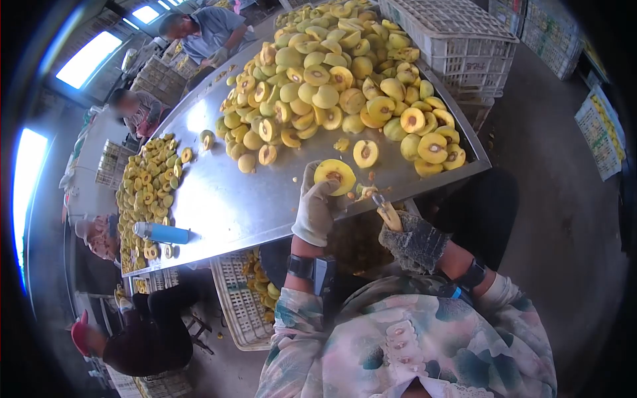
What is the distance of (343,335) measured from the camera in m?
0.257

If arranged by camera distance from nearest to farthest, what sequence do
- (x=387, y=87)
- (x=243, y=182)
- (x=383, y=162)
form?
(x=387, y=87) → (x=383, y=162) → (x=243, y=182)

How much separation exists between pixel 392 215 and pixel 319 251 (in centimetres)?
14.2

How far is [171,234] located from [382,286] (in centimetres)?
75.1

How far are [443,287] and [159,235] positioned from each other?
84.0 centimetres

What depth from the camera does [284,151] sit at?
0.585 meters

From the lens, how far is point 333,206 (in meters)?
0.364

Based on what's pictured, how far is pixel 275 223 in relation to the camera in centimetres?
53.0

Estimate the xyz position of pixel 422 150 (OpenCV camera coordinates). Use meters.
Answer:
(0.201, -0.114, 0.377)

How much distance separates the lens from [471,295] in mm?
245

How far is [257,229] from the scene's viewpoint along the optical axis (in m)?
0.543

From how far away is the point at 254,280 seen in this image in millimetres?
826

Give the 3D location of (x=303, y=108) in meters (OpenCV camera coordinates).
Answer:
(-0.054, -0.248, 0.476)

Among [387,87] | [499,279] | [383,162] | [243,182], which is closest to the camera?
[499,279]

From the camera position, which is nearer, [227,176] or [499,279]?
[499,279]

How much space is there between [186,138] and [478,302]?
49.69 inches

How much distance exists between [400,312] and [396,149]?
1.211 feet

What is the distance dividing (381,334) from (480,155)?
1.276 feet

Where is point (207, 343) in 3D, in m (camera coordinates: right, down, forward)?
(-0.783, 0.920, 0.948)

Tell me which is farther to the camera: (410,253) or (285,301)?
(285,301)

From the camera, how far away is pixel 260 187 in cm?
57.3

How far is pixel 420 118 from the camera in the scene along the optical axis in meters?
0.380

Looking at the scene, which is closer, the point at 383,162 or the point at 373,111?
the point at 373,111
